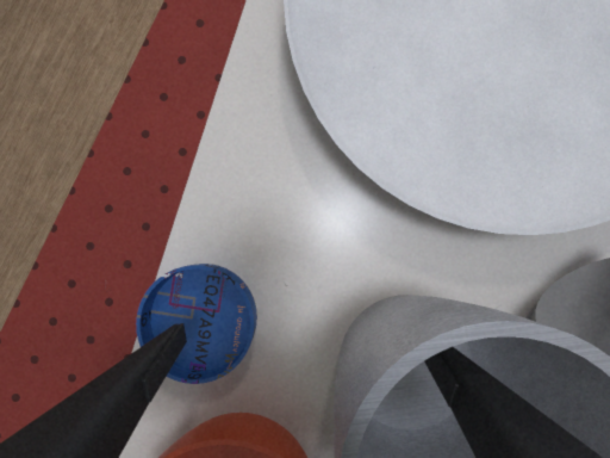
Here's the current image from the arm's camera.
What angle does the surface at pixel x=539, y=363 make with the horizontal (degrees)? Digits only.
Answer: 83
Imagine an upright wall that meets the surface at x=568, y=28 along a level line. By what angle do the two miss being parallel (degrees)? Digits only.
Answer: 90
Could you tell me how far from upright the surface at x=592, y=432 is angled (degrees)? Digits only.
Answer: 4
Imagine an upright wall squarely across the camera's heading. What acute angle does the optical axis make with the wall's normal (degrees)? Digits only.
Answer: 89
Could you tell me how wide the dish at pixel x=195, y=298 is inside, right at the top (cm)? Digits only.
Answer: 6
